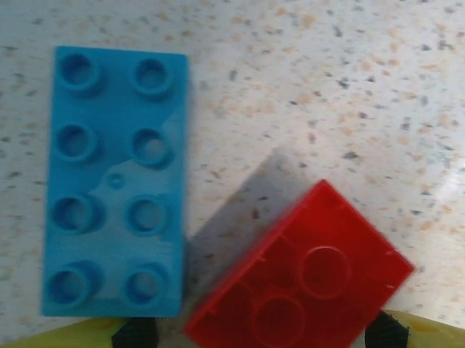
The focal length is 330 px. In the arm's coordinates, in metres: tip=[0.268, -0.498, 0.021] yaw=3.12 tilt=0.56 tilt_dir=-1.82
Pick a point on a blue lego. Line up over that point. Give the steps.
Blue lego: at (114, 251)
Going straight down, the gripper lands at: (260, 326)
Error right in the picture ≈ -0.034 m
Error up in the picture ≈ 0.022 m
Picture right, in the arm's axes = (cos(yaw), sin(yaw)) = (cos(3.12), sin(3.12)) = (-1.000, 0.022)
Picture up, in the arm's axes = (-sin(yaw), cos(yaw)) = (-0.022, -1.000)
Move = error right × picture right + error up × picture up = -0.034 × (-1.000, 0.022) + 0.022 × (-0.022, -1.000) = (0.034, -0.023) m
Target = tip + move = (0.268, -0.498) + (0.034, -0.023) = (0.302, -0.521) m
Distance to move = √(0.034² + (-0.023)²) = 0.041 m
Lined up before moving (within 0.02 m)? 0.041 ≥ 0.02, so no
